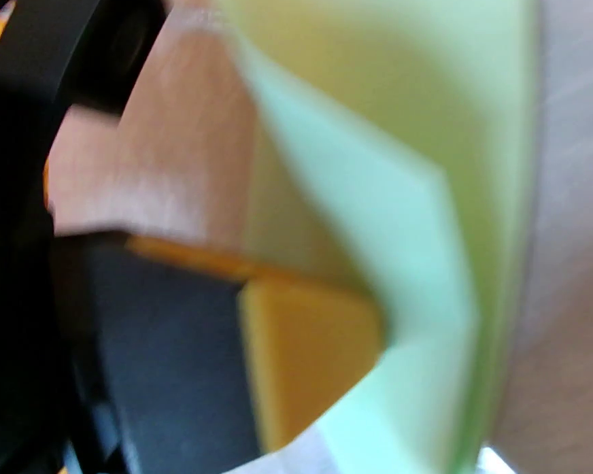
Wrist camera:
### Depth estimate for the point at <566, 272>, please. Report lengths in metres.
0.077 metres

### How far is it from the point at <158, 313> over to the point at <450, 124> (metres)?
0.074 metres

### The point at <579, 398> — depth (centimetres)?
7.4 centimetres

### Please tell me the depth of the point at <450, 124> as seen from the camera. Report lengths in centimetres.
9.7 centimetres

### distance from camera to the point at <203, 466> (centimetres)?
8.6 centimetres

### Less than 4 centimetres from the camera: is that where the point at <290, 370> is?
nope

